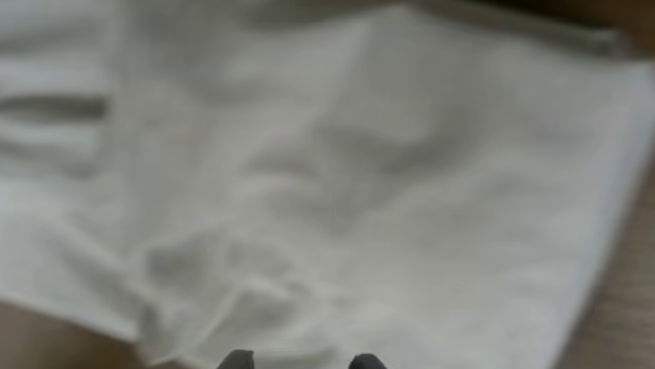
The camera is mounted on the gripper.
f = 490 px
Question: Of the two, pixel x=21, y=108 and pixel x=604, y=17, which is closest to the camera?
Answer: Pixel x=604, y=17.

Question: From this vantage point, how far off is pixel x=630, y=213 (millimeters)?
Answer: ~184 mm.

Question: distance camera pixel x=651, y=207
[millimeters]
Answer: ~182 mm.

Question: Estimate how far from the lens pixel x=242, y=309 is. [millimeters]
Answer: ~229 mm.

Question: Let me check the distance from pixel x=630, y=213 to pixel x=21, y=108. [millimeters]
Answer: ~261 mm.

